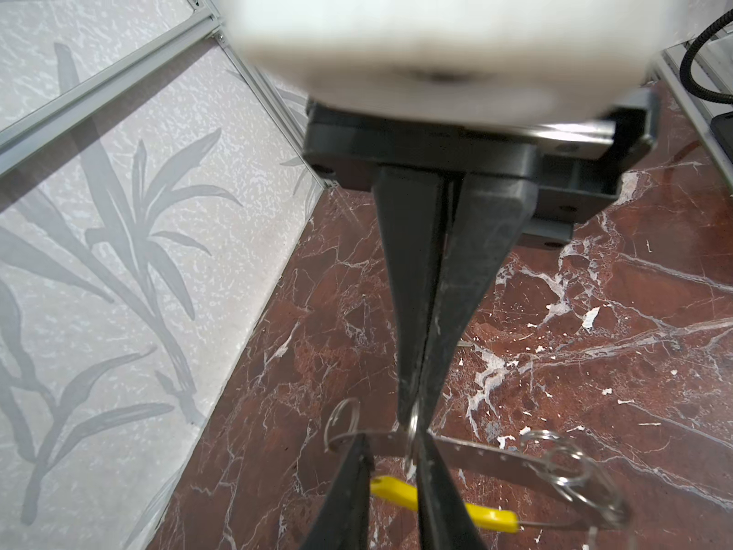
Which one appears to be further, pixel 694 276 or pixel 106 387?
pixel 106 387

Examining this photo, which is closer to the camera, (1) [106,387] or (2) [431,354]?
(2) [431,354]

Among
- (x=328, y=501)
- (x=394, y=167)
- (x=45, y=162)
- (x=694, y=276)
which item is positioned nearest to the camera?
(x=328, y=501)

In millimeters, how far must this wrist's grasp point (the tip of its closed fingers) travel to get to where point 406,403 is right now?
14

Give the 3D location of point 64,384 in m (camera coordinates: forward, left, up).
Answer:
(0.439, 0.390, -0.133)

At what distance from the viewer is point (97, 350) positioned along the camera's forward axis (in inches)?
18.46

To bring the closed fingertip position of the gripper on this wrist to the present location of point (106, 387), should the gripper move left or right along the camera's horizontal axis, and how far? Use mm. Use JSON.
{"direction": "left", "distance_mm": 372}

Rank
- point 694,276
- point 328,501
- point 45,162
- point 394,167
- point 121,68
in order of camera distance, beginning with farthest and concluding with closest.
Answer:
point 121,68 > point 45,162 > point 694,276 > point 394,167 > point 328,501

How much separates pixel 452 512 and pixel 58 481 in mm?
574

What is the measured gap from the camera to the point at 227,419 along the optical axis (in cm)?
51.0

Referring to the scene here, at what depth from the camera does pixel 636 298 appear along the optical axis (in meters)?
0.295

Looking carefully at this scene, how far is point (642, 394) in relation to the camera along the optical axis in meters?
0.250

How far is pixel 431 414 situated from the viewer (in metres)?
0.100

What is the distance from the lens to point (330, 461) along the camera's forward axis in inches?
14.73

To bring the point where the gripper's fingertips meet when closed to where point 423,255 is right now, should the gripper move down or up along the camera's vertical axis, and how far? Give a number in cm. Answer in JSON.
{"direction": "up", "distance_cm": 5.6}

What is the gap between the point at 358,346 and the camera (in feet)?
1.493

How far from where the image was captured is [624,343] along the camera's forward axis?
27.9cm

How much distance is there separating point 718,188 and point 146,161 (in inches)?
31.45

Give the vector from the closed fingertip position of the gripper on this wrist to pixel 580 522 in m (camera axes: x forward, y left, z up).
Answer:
(0.135, -0.162, -0.132)

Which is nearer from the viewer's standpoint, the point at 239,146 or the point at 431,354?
the point at 431,354

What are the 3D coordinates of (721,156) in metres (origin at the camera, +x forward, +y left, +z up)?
(0.326, -0.421, 0.131)

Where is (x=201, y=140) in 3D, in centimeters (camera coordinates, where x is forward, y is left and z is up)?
(62.7, 31.5, 24.3)

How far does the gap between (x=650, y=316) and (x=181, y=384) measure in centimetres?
65.9

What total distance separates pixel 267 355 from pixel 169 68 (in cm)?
51.4

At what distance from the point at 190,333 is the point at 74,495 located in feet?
0.747

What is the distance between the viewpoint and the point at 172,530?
0.439 metres

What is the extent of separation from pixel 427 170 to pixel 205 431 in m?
0.577
